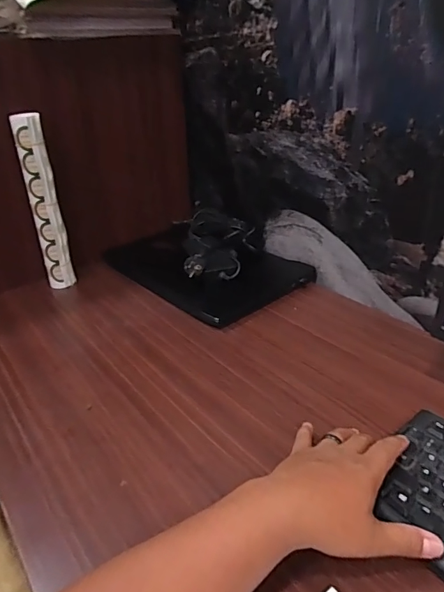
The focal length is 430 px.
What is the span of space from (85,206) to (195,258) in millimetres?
265

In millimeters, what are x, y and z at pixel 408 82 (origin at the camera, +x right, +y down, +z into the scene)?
(254, -292, 581)

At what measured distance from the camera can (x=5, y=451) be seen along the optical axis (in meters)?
0.50

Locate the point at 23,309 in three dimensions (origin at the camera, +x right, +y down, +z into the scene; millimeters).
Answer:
(-366, 25, 773)

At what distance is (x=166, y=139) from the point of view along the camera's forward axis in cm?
95.0

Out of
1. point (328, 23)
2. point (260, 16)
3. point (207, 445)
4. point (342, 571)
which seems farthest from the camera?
point (260, 16)

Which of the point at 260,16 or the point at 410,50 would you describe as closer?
the point at 410,50

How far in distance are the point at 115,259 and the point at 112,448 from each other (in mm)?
480

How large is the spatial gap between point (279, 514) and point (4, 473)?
1.034 feet

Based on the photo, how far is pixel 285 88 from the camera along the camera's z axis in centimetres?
73.4

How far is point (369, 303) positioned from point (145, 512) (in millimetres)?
512

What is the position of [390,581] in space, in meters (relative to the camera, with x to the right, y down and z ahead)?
(0.135, 0.230, 0.380)

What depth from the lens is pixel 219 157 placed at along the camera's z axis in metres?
0.96

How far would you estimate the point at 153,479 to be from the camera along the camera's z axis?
0.47 meters

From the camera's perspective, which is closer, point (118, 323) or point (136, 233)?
point (118, 323)

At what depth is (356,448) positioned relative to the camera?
43.1 centimetres

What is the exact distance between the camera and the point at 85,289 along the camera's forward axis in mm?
828

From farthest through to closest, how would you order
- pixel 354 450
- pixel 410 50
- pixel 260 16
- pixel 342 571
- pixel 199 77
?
pixel 199 77 > pixel 260 16 > pixel 410 50 > pixel 354 450 > pixel 342 571

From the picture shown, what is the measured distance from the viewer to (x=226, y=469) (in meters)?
0.49

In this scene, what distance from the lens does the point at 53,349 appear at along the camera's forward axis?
0.66 metres

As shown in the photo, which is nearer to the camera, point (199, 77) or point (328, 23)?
point (328, 23)

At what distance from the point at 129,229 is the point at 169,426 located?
20.60 inches

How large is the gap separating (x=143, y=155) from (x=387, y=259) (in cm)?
55.2
